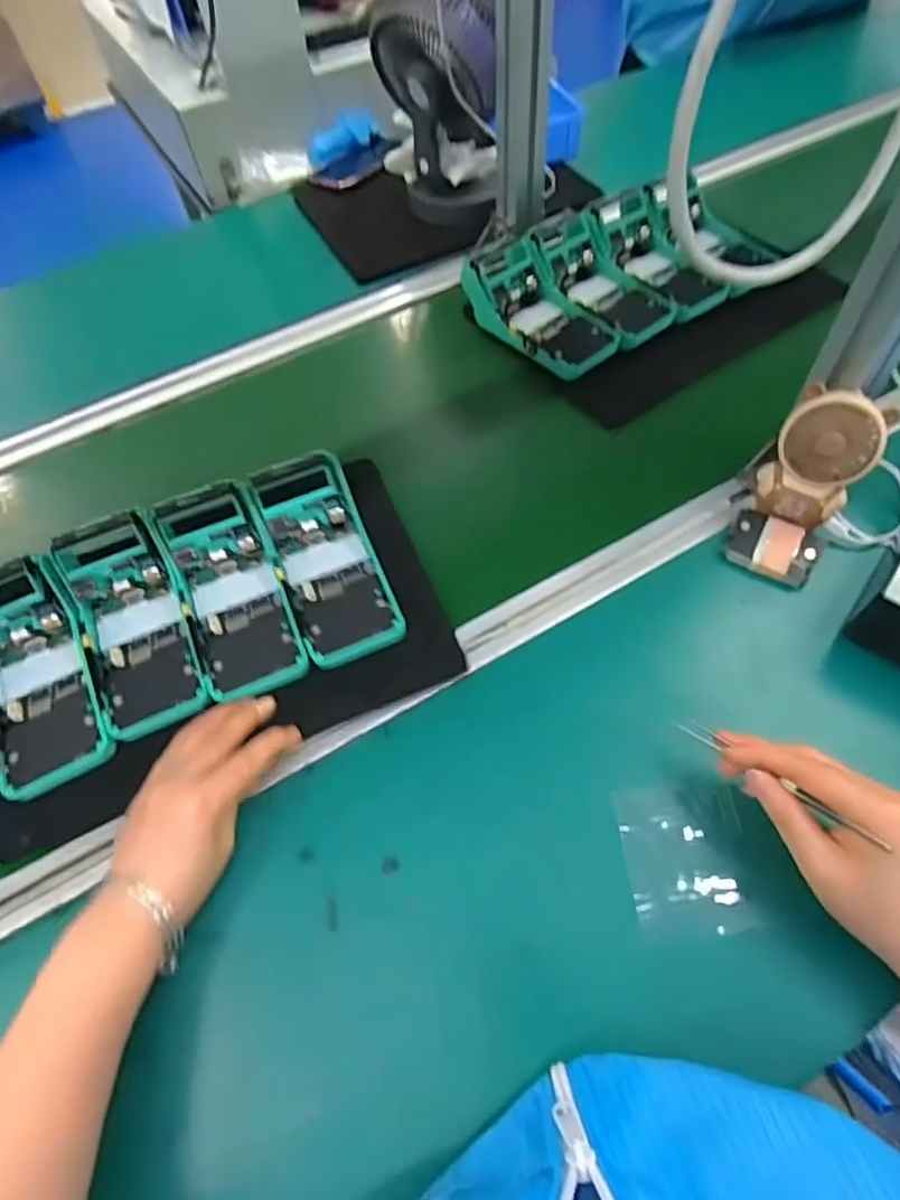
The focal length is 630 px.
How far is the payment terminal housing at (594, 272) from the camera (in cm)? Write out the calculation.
Opposite edges: (547, 222), (649, 340)
Physical size: about 16.8 cm
Size in pixels = sqrt((649 - 547)^2 + (340 - 222)^2) = 156 px
Distance = focal length * physical size / size in pixels = 630 * 16.8 / 156 = 67.8 cm
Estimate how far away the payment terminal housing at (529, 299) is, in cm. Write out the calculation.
Opposite edges: (477, 251), (586, 373)
Physical size: about 16.9 cm
Size in pixels = sqrt((586 - 477)^2 + (373 - 251)^2) = 164 px
Distance = focal length * physical size / size in pixels = 630 * 16.9 / 164 = 64.9 cm
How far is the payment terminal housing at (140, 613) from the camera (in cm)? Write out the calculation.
Opposite edges: (98, 521), (169, 726)
Physical size: about 16.8 cm
Size in pixels = sqrt((169 - 98)^2 + (726 - 521)^2) = 217 px
Distance = focal length * physical size / size in pixels = 630 * 16.8 / 217 = 48.8 cm
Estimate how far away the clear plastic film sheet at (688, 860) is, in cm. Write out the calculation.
Opposite edges: (672, 784), (705, 937)
Physical size: about 10.2 cm
Size in pixels = sqrt((705 - 672)^2 + (937 - 784)^2) = 157 px
Distance = focal length * physical size / size in pixels = 630 * 10.2 / 157 = 40.9 cm
